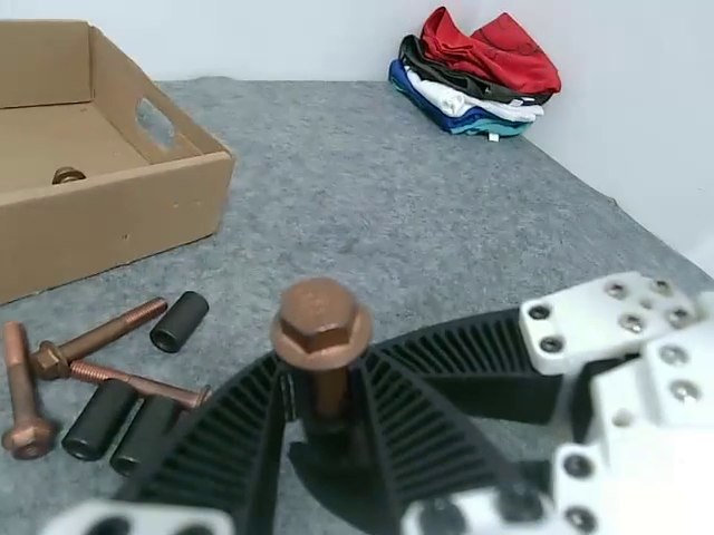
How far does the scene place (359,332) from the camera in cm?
11.0

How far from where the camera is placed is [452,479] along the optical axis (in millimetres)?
84

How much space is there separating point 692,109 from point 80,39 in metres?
0.610

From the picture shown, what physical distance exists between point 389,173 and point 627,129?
0.322 metres

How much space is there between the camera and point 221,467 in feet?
0.290

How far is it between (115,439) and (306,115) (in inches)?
15.56

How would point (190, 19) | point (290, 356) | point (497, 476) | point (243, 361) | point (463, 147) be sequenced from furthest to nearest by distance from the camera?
point (463, 147) > point (190, 19) > point (243, 361) > point (290, 356) > point (497, 476)

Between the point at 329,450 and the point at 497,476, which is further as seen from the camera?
the point at 329,450

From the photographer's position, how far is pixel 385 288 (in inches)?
15.02

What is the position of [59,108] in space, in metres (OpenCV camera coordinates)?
(-0.236, -0.127, 0.404)

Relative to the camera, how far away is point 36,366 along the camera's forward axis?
24.0cm

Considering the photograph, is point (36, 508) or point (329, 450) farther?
point (36, 508)

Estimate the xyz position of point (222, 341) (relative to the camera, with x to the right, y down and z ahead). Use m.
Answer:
(-0.079, 0.044, 0.299)

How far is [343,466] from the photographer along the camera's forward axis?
0.409 feet

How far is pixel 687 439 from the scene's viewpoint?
0.098 meters

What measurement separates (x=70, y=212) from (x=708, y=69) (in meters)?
0.623

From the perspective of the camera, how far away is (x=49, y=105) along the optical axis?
15.83 inches

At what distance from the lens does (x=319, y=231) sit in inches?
15.93

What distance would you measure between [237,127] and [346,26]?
21.7 centimetres

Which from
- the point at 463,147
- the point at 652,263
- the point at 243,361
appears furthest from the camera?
the point at 463,147

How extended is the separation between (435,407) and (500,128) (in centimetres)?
62.7

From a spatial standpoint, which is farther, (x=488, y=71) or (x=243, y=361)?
(x=488, y=71)

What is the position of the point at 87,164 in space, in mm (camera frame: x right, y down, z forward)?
(-194, -75, 367)
